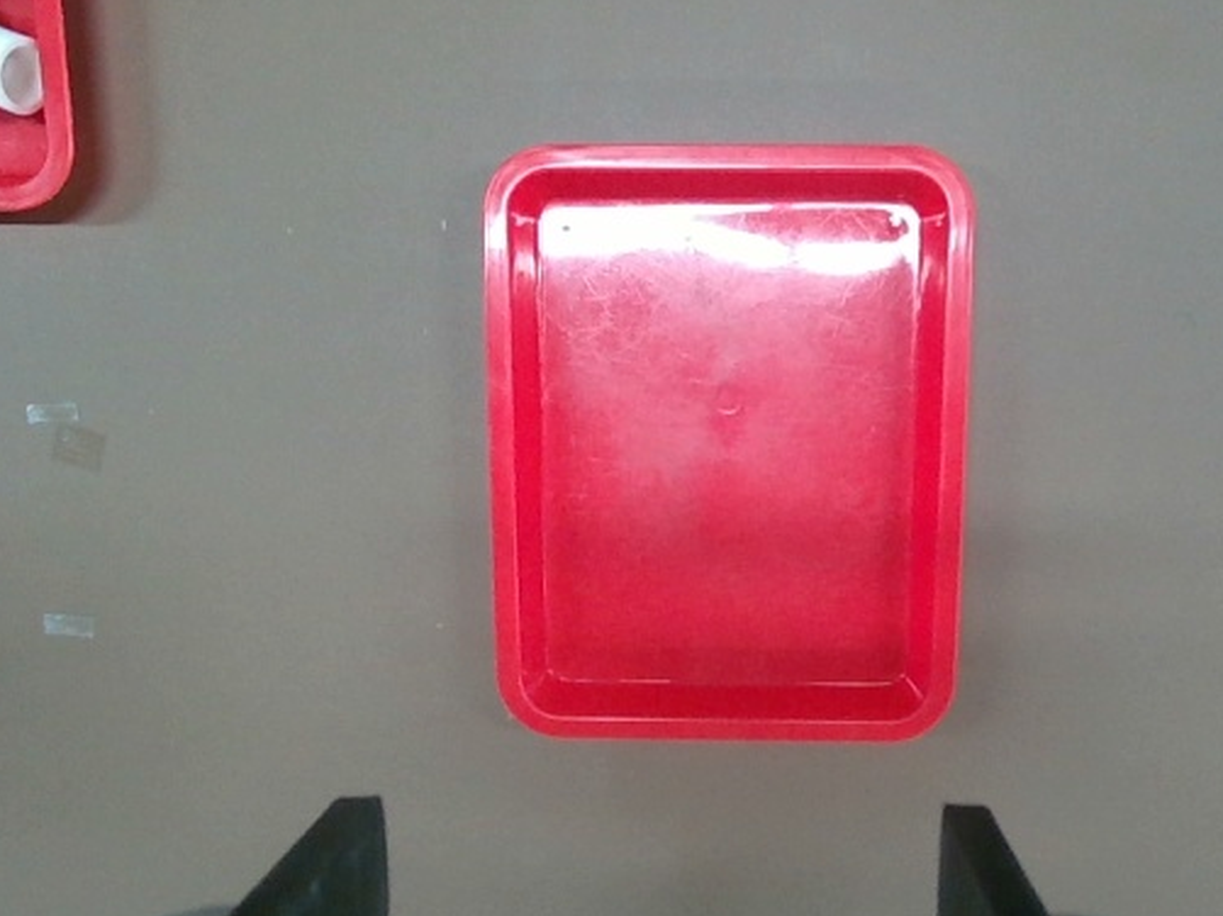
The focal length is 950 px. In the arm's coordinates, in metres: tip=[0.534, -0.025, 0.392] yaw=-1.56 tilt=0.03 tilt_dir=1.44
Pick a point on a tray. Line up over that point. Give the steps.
Tray: at (512, 427)
Where the gripper would land: (729, 507)
Error right in the image ≈ -0.118 m
Error up in the image ≈ 0.050 m
Image right, in the arm's axes = (cos(yaw), sin(yaw)) = (cos(-1.56), sin(-1.56)) = (0.011, -1.000)
Image up, in the arm's axes = (-sin(yaw), cos(yaw)) = (1.000, 0.011)
Move = error right × image right + error up × image up = -0.118 × (0.011, -1.000) + 0.050 × (1.000, 0.011) = (0.049, 0.119) m
New position = tip + move = (0.534, -0.025) + (0.049, 0.119) = (0.583, 0.094) m
Distance to move = √(0.049² + 0.119²) = 0.129 m
Lined up before the move (within 0.02 m)? 0.129 ≥ 0.02, so no
